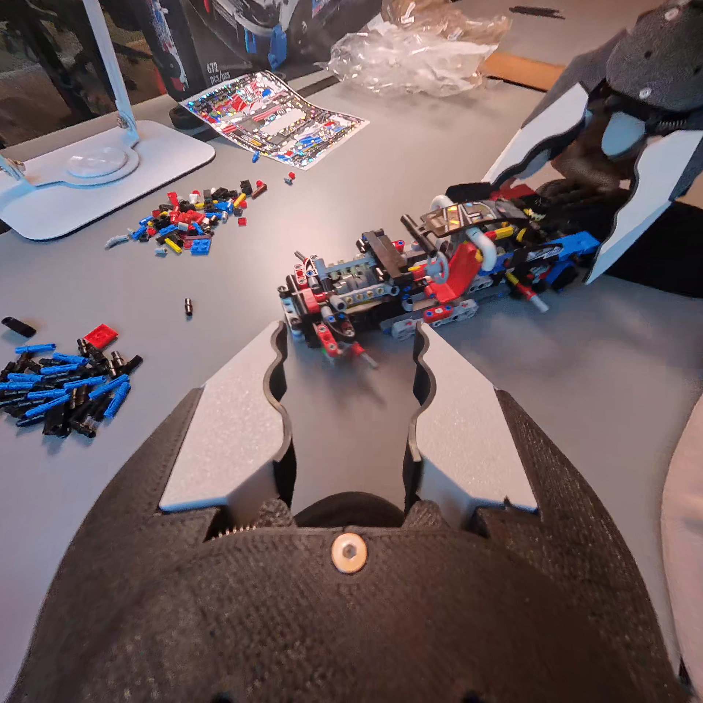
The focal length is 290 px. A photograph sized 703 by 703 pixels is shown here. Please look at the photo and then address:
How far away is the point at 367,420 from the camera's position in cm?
19.8

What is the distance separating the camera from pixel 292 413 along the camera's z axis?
20.0 cm

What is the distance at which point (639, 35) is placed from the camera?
0.630 ft

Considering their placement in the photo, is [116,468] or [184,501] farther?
[116,468]

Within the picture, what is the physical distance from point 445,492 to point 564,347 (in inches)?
8.78

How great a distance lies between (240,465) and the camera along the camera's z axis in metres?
0.068

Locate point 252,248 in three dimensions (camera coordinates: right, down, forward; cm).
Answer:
(-9.7, -10.0, 28.7)

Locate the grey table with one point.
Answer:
(494, 380)

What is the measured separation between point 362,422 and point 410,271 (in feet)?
0.353

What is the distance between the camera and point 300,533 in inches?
2.08

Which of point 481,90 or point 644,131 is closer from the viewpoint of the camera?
point 644,131

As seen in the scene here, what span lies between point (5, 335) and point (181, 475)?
283 mm

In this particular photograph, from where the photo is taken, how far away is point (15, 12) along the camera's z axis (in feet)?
3.517

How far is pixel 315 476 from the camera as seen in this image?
0.588ft

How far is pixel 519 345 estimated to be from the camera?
232 mm

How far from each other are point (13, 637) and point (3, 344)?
194 millimetres

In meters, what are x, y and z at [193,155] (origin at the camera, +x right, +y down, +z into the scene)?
(-0.196, -0.243, 0.367)
